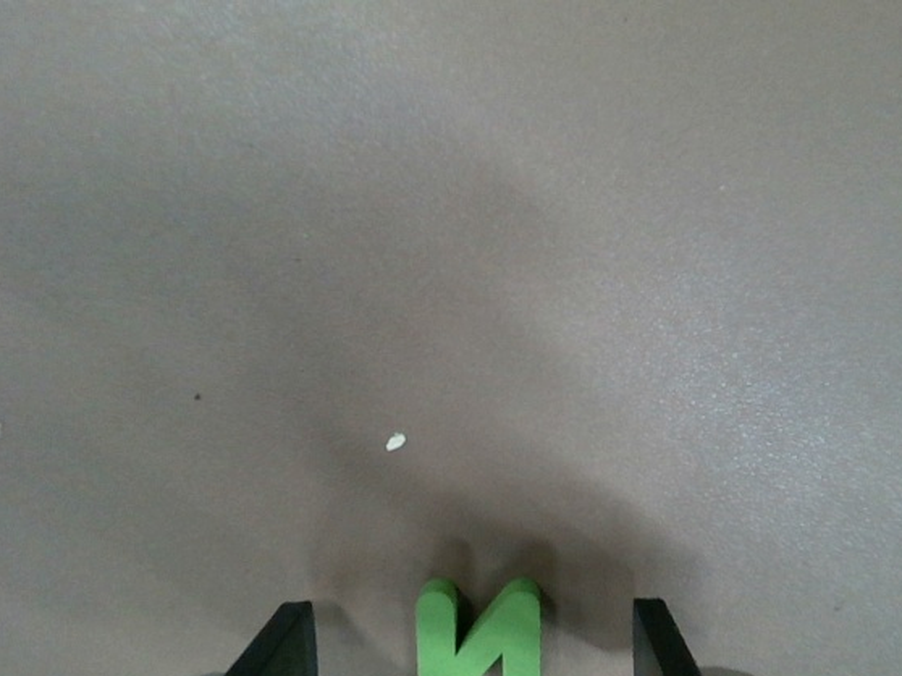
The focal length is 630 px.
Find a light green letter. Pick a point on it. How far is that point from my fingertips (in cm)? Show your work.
Where the fingertips would meet: at (473, 618), depth ≈ 16.4 cm
Light green letter: at (505, 634), depth ≈ 14.8 cm
Forward = object depth - fingertip depth = 14.8 - 16.4 = -1.6 cm
Right of the fingertips ≈ 0.9 cm
Down from the fingertips ≈ -0.2 cm
Distance = sqrt(forward^2 + right^2 + down^2) = sqrt((-1.6)^2 + 0.9^2 + (-0.2)^2) = 1.8 cm
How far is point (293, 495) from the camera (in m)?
0.15
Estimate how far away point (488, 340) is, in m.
0.15
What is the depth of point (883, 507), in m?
0.15
